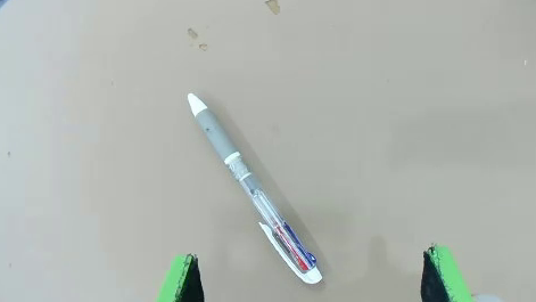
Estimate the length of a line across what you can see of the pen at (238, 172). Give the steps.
Actual size ≈ 13.5 cm
Edges: (189, 102), (315, 282)
Size in pixels = √((315 - 189)² + (282 - 102)²) = 220 px
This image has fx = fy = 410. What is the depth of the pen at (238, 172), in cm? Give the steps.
Depth = focal length × actual size / size in pixels = 410 × 13.5 / 220 = 25.2 cm
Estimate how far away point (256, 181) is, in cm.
24.6
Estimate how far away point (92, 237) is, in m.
0.26
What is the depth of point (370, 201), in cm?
24.0
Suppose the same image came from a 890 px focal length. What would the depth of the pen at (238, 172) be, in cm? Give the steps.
Depth = focal length × actual size / size in pixels = 890 × 13.5 / 220 = 54.6 cm
